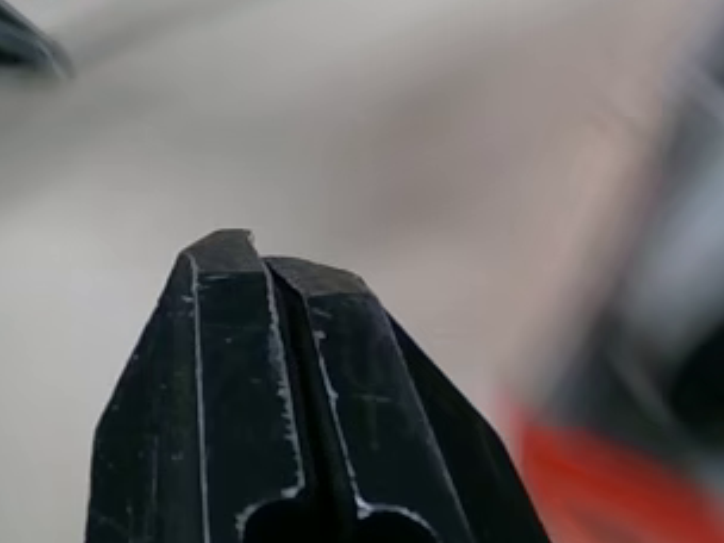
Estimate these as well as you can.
Query: dist point (322, 20) to point (434, 434) (mm)?
Result: 275
Query: I want to know how far point (434, 434) is from the camera. Measure in mm.
Result: 70
Query: How far off is point (277, 379) from whoever took this picture (mm)?
Result: 69
Query: So how far away from us is point (460, 532) in this picture (mm)?
Result: 63
Query: Compute the norm of the vector from point (460, 532) to point (691, 220). Measure in mm.
Result: 138
